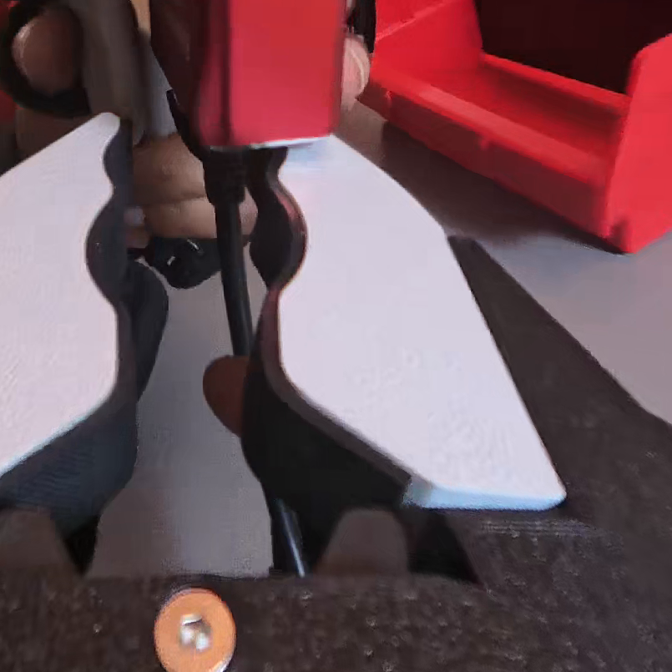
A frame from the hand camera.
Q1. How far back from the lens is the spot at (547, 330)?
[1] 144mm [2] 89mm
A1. [2]

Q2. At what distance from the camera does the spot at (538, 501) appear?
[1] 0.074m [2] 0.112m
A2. [1]

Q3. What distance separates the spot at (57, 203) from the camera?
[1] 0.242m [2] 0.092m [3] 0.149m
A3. [2]

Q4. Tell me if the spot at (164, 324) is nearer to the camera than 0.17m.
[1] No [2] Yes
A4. [1]

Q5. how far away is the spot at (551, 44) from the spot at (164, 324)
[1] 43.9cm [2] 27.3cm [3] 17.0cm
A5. [2]

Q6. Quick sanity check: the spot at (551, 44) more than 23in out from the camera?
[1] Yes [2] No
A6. [2]

